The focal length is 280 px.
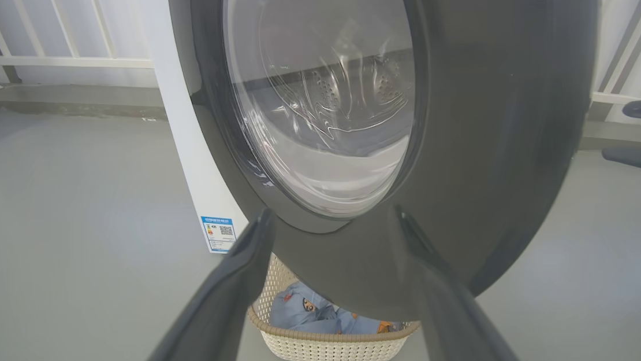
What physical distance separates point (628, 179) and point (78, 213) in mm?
1851

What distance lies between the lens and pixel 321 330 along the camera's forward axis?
0.487 meters

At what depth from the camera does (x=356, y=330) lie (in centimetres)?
48.3

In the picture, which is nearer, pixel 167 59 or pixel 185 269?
pixel 167 59

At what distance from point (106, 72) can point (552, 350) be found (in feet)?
6.235

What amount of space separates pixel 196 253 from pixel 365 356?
1.464 ft

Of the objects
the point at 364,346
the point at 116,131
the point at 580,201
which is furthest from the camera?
the point at 116,131

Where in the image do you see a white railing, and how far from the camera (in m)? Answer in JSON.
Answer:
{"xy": [56, 61], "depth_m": 1.290}

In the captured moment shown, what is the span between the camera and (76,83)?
1431 mm

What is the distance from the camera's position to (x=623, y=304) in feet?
1.894

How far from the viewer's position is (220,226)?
0.618 meters

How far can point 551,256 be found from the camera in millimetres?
691

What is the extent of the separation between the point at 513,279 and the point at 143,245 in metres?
0.868

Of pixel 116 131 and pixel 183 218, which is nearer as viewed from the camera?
pixel 183 218

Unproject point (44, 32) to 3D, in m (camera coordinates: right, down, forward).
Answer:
(-1.194, -0.637, 1.217)

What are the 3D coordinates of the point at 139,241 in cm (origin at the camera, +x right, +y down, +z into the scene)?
(-43.8, 14.7, 72.6)

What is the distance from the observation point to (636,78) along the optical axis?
3.571 ft

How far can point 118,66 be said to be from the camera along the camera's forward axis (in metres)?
1.293
